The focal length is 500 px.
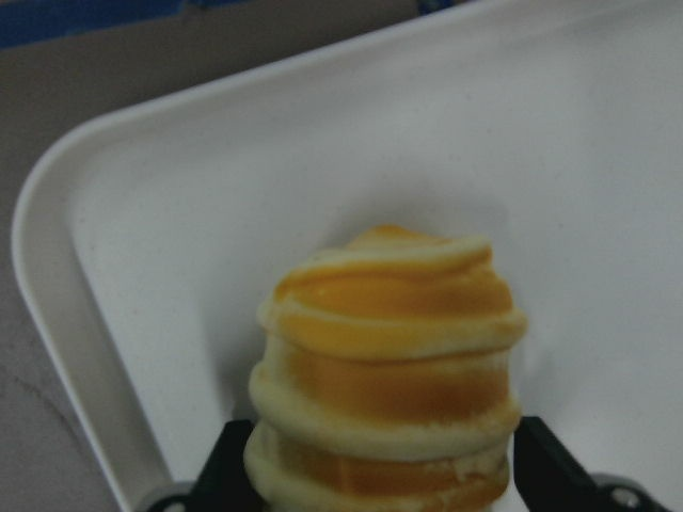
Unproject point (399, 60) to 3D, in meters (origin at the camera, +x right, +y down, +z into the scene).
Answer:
(0.014, -0.050, 0.126)

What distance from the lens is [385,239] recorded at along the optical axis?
12.3 cm

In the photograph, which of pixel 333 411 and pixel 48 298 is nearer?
pixel 333 411

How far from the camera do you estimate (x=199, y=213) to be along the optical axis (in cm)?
13.1

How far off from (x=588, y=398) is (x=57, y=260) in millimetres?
156

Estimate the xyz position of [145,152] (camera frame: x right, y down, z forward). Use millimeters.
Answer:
(-50, -26, 126)

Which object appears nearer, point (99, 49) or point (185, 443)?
point (99, 49)

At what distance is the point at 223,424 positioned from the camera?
5.65 inches

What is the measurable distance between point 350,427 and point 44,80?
0.112m

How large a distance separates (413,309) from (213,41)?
0.273ft

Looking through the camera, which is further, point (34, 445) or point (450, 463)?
point (34, 445)

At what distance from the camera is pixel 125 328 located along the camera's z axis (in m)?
0.135

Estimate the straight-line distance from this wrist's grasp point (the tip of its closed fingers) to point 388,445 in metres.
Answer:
0.060

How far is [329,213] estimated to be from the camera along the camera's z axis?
5.28 inches

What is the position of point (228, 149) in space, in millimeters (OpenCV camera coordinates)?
(-30, -27, 128)

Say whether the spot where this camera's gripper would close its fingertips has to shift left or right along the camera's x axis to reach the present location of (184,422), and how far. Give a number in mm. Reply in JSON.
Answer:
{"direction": "left", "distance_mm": 57}

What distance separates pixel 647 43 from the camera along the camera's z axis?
132 millimetres

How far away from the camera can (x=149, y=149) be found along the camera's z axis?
12.6 centimetres

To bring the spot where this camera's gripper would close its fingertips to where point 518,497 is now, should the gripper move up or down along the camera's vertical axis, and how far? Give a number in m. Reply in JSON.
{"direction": "down", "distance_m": 0.019}

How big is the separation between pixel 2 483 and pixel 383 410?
0.120 meters

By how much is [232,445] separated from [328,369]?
0.046 m

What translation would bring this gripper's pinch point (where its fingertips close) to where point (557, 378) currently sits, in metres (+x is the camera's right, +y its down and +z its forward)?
(0.053, -0.021, -0.010)

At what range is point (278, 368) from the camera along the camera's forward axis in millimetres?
110

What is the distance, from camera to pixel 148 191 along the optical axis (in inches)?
5.06

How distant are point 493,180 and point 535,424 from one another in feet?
0.229
